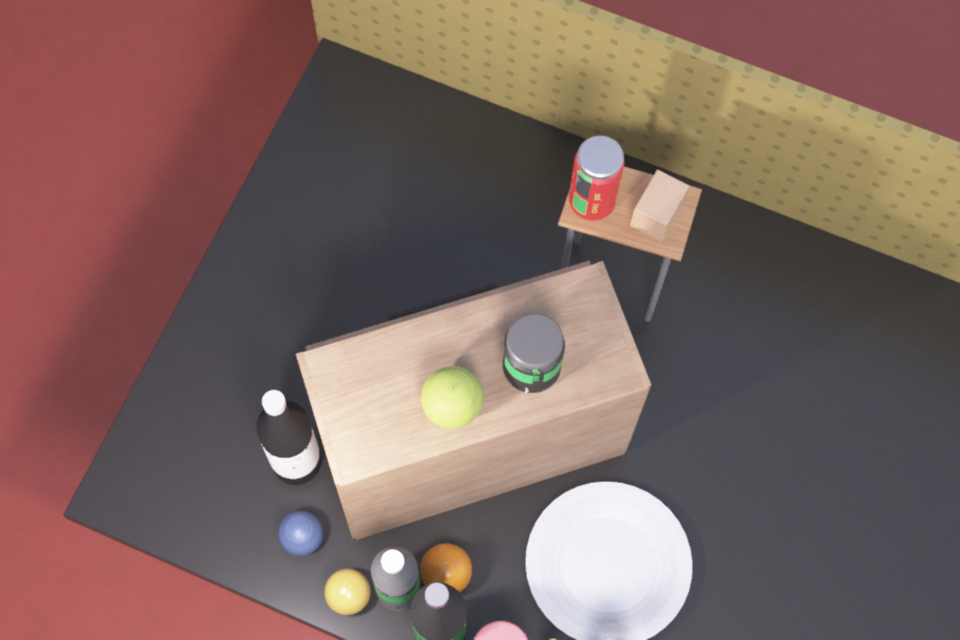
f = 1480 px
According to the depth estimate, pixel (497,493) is 7.4 ft from the camera.
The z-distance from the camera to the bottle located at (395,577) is 6.7 ft.
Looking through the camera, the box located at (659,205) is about 6.8 ft away.
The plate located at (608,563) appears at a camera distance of 7.3 ft.
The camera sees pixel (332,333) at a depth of 7.7 ft.
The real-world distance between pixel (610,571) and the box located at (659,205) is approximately 1.8 ft.
